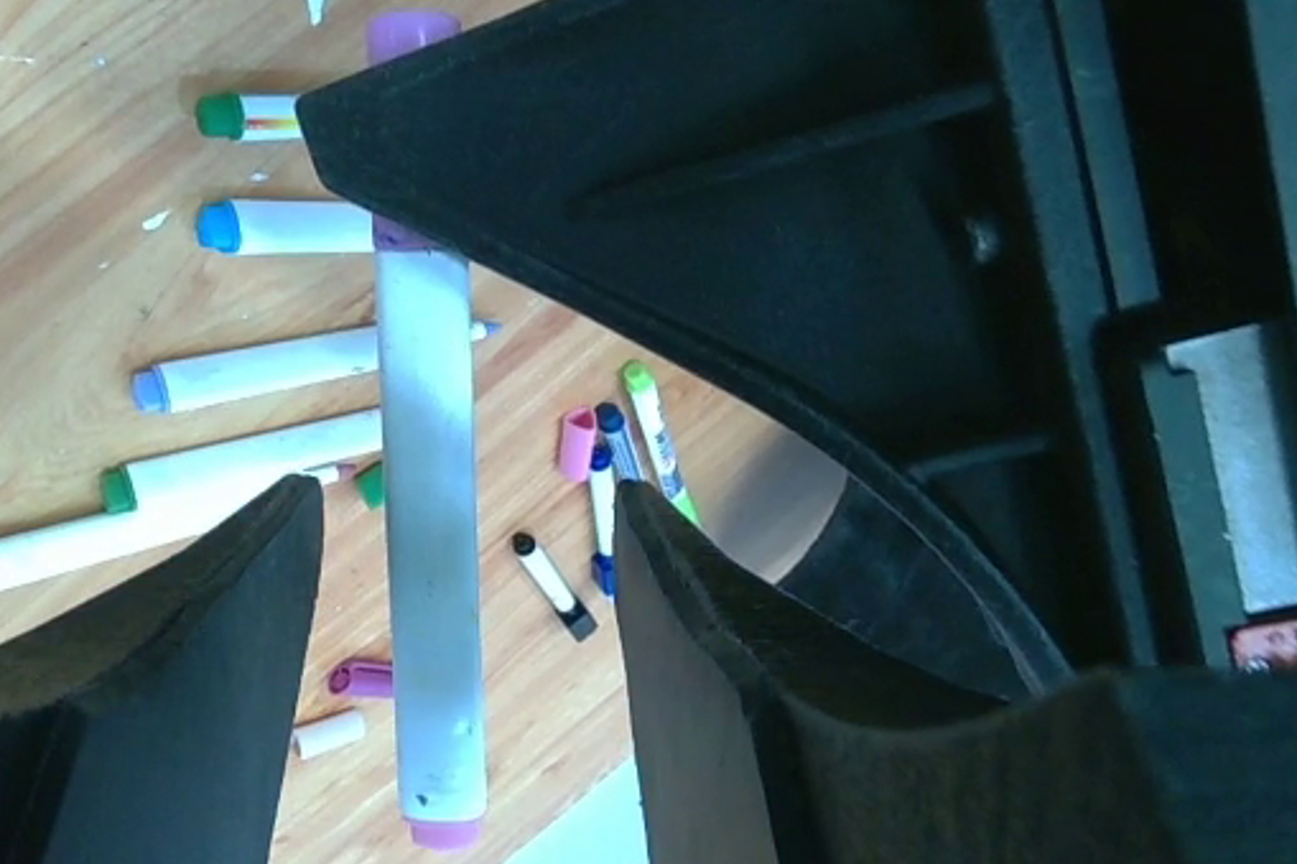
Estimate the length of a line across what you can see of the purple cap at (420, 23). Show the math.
True size ≈ 1.1 cm
Edges: (368, 43), (449, 13)
Apparent size = √((449 − 368)² + (43 − 13)²) = 86 px
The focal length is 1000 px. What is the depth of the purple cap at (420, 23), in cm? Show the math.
Distance from the camera = focal length × true size / apparent size = 1000 × 1.1 / 86 = 12.8 cm
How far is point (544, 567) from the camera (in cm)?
42.5
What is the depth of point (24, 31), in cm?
18.9
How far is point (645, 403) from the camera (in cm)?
38.3
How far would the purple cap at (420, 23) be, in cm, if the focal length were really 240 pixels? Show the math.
Distance from the camera = focal length × true size / apparent size = 240 × 1.1 / 86 = 3.1 cm
